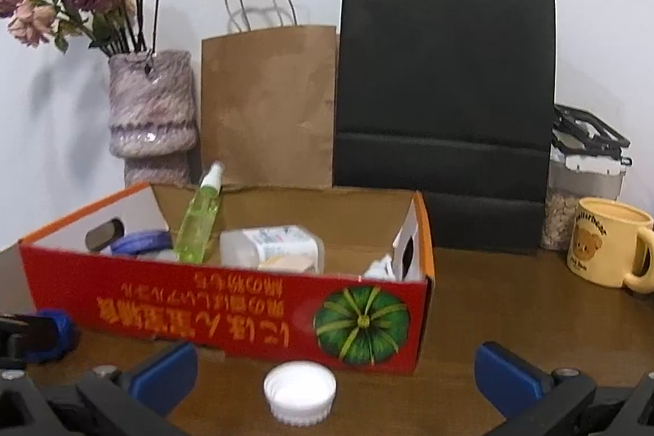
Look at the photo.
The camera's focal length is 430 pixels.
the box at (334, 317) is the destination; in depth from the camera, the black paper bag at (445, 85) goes closer
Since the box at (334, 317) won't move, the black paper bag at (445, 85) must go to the left in the image to meet it.
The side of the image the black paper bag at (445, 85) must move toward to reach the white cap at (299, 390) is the left.
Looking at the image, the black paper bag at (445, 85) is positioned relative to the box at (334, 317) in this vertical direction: up.
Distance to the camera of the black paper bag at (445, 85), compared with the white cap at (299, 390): farther.
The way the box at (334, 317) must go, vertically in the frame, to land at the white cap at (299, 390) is down.
